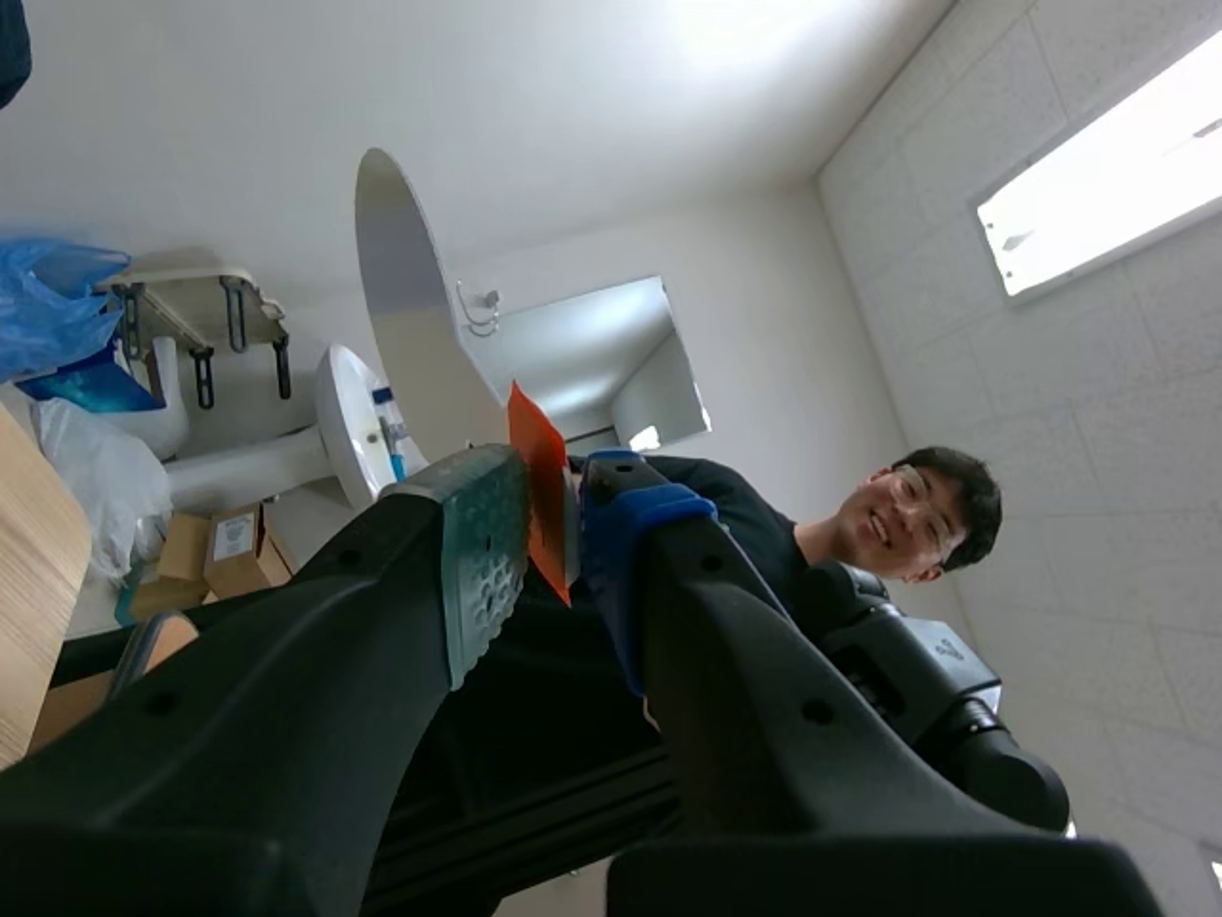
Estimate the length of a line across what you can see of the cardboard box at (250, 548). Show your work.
Real size: about 19.5 cm
Endpoints: (204, 560), (276, 542)
Size in pixels = sqrt((276 - 204)^2 + (560 - 542)^2) = 74 px
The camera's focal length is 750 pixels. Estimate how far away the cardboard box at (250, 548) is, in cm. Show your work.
Distance from the camera = focal length * real size / size in pixels = 750 * 19.5 / 74 = 197.6 cm
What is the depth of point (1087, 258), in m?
1.646
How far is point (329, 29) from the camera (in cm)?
132.7
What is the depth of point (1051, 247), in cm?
173.9
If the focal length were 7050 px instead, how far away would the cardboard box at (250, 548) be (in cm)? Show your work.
Distance from the camera = focal length * real size / size in pixels = 7050 * 19.5 / 74 = 1857.8 cm
